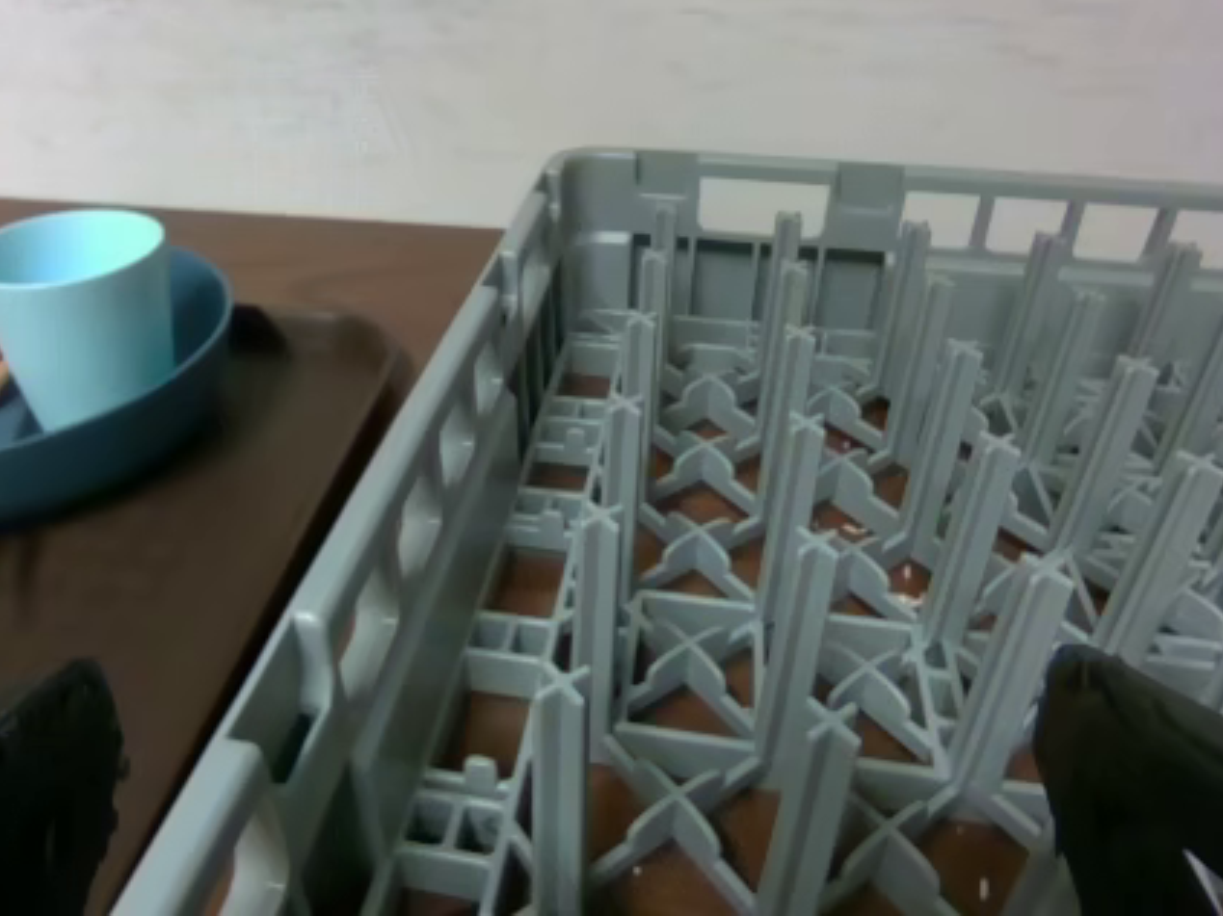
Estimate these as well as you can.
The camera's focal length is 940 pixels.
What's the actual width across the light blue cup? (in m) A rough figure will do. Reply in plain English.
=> From the image, the width of the light blue cup is estimated at 0.07 m.
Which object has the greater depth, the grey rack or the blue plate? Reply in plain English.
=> Between the grey rack and the blue plate, the one lying at greater depth is the grey rack.
